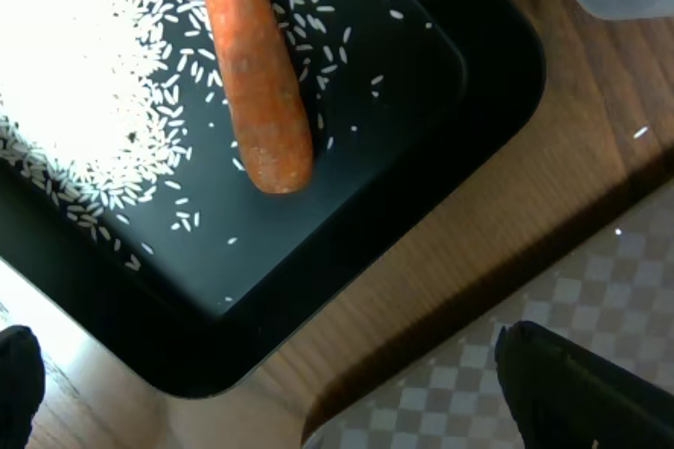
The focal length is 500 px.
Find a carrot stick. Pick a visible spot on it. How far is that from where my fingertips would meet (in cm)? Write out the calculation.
Where the fingertips would meet: at (262, 351), depth ≈ 9.5 cm
Carrot stick: at (260, 85), depth ≈ 18.0 cm
Forward = object depth − fingertip depth = 18.0 − 9.5 = 8.5 cm
Right of the fingertips ≈ -0.1 cm
Down from the fingertips ≈ -6.6 cm
Total distance = √(forward² + right² + down²) = √(8.5² + (-0.1)² + (-6.6)²) = 10.8 cm
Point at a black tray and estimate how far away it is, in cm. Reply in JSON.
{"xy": [190, 347], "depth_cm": 21.5}
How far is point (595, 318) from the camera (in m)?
0.232
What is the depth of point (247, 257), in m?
0.217
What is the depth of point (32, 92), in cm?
19.7
